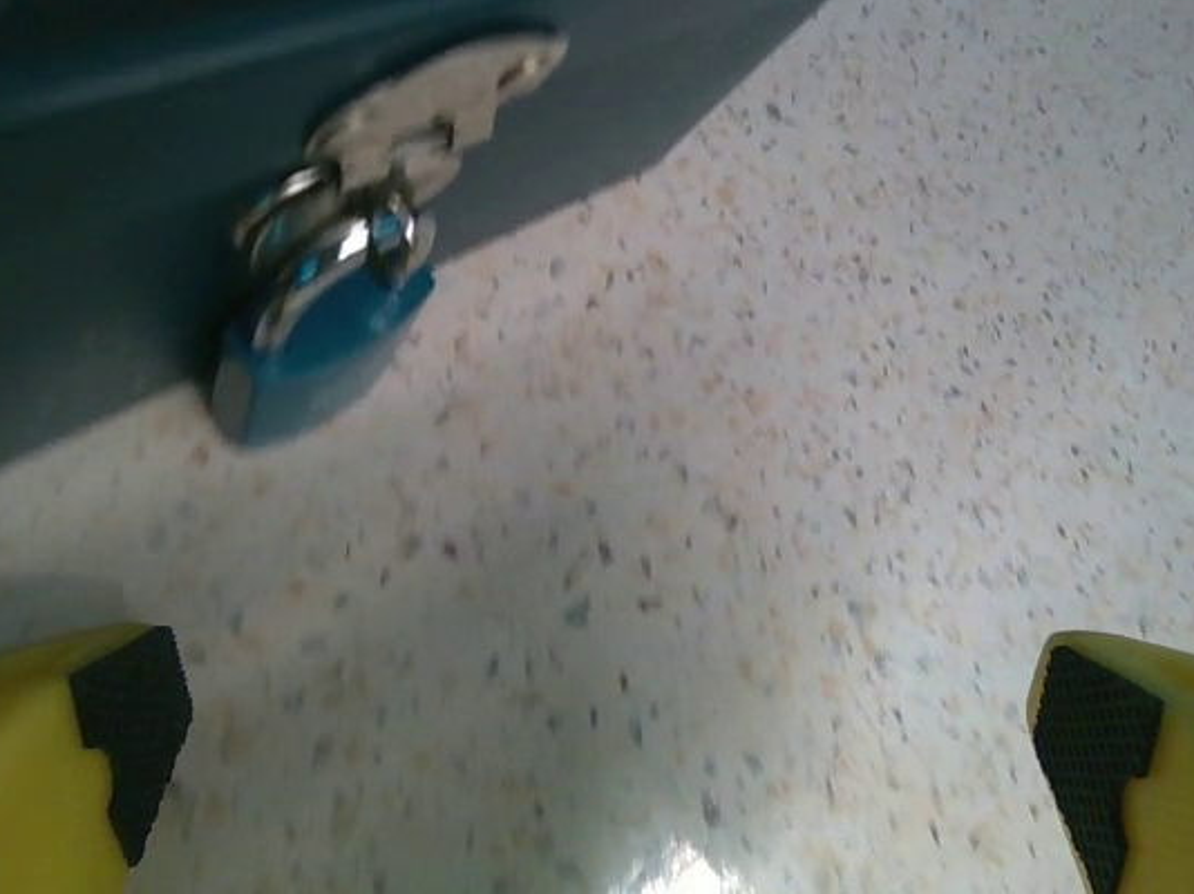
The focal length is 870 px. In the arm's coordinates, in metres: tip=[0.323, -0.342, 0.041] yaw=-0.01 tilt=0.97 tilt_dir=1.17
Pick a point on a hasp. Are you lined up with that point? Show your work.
Hasp: at (430, 86)
Spot straight below the gripper: (498, 684)
Offset right in the picture ~ -0.034 m
Offset up in the picture ~ 0.038 m
Picture right, in the arm's axes = (cos(yaw), sin(yaw)) = (cos(-0.01), sin(-0.01)) = (1.000, -0.010)
Picture up, in the arm's axes = (-sin(yaw), cos(yaw)) = (0.010, 1.000)
Move = offset right * picture right + offset up * picture up = -0.034 * (1.000, -0.010) + 0.038 * (0.010, 1.000) = (-0.034, 0.038) m
New position = tip + move = (0.323, -0.342) + (-0.034, 0.038) = (0.289, -0.304) m
Length of the move = sqrt((-0.034)**2 + 0.038**2) = 0.051 m
Lined up (within 0.02 m)? 0.051 >= 0.02, so no
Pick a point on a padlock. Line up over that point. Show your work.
Padlock: at (318, 356)
Spot straight below the gripper: (498, 684)
Offset right in the picture ~ -0.033 m
Offset up in the picture ~ 0.032 m
Picture right, in the arm's axes = (cos(yaw), sin(yaw)) = (cos(-0.01), sin(-0.01)) = (1.000, -0.010)
Picture up, in the arm's axes = (-sin(yaw), cos(yaw)) = (0.010, 1.000)
Move = offset right * picture right + offset up * picture up = -0.033 * (1.000, -0.010) + 0.032 * (0.010, 1.000) = (-0.033, 0.032) m
New position = tip + move = (0.323, -0.342) + (-0.033, 0.032) = (0.290, -0.310) m
Length of the move = sqrt((-0.033)**2 + 0.032**2) = 0.046 m
Lined up before moving (within 0.02 m)? 0.046 >= 0.02, so no
